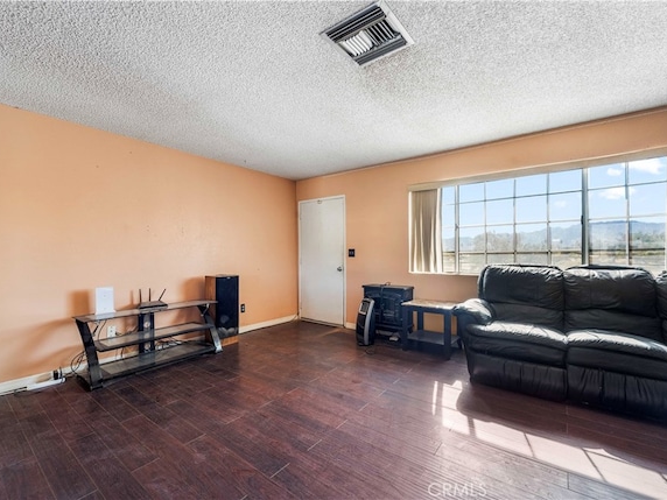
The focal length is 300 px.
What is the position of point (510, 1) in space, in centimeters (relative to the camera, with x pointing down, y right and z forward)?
(-131, 93, 161)

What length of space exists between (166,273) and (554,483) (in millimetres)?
3945

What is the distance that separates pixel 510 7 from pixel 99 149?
3.76m

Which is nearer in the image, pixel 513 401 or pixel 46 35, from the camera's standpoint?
pixel 46 35

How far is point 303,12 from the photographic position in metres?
1.63

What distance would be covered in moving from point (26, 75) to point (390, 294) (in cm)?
407

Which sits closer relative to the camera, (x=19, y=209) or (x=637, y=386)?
(x=637, y=386)

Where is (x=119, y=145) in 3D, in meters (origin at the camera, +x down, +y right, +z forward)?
(-1.17, -2.38, 3.29)

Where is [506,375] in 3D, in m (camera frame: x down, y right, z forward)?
(1.08, 1.49, 2.62)

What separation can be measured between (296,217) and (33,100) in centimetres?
359

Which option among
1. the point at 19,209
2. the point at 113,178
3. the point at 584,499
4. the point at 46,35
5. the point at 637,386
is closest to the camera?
the point at 584,499

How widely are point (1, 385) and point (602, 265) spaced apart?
5.65 m

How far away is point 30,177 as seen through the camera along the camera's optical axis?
2.73 meters

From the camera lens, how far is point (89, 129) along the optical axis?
307cm

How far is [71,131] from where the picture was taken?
2961mm

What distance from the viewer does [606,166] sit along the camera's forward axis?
3.10 meters

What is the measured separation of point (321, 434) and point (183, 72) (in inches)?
107

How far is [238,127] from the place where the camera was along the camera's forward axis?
3.12 meters

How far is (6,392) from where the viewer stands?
2.54m

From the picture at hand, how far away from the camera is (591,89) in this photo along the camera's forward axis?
2.48m

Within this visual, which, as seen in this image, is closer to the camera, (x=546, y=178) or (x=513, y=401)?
(x=513, y=401)

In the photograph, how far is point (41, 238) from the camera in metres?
2.77

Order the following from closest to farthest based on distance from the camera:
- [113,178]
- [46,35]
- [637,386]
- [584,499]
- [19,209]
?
[584,499], [46,35], [637,386], [19,209], [113,178]
